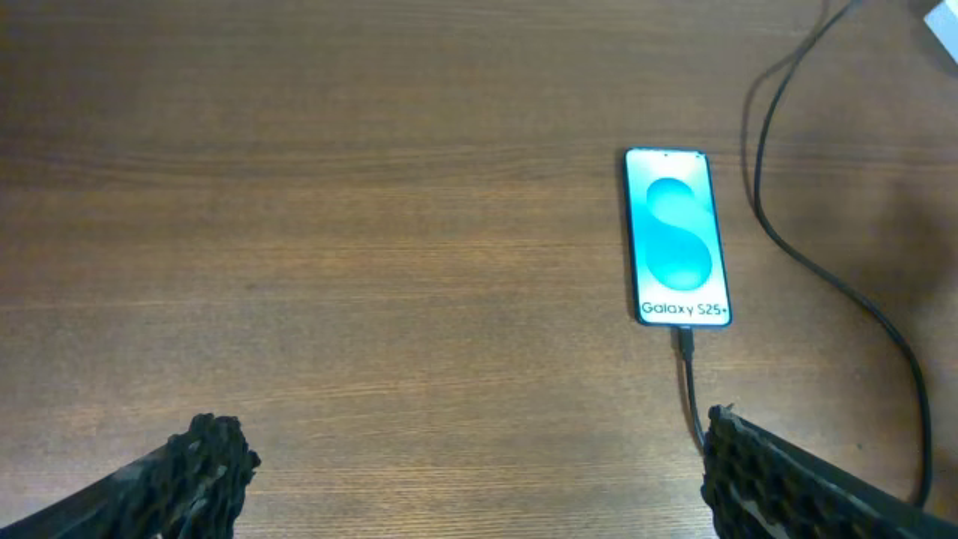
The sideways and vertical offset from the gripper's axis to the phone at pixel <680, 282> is 6.2 in to the right and 4.1 in down.
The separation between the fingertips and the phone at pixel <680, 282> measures 13.0 in.
